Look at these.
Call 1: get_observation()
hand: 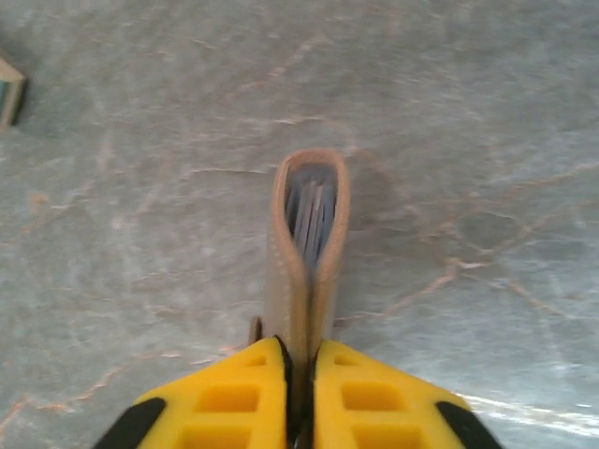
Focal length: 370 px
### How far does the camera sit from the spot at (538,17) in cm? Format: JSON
{"value_cm": 13.5}

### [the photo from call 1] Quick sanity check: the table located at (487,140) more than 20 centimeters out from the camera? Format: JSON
{"value": false}

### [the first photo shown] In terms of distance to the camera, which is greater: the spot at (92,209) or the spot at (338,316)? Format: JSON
{"value": "spot at (92,209)"}

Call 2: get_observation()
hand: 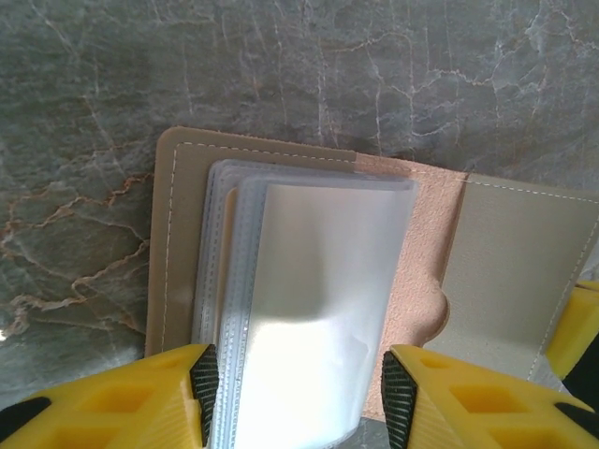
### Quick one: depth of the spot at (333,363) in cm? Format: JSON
{"value_cm": 11.7}

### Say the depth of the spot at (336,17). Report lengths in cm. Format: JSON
{"value_cm": 10.0}

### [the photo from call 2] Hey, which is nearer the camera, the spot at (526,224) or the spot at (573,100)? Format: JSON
{"value": "spot at (526,224)"}

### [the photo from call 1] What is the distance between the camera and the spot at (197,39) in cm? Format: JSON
{"value_cm": 19.6}

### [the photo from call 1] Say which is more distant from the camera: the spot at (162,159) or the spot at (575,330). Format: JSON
{"value": "spot at (162,159)"}

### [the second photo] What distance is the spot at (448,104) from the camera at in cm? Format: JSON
{"value_cm": 12.9}

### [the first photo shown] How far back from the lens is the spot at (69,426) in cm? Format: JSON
{"value_cm": 26.0}

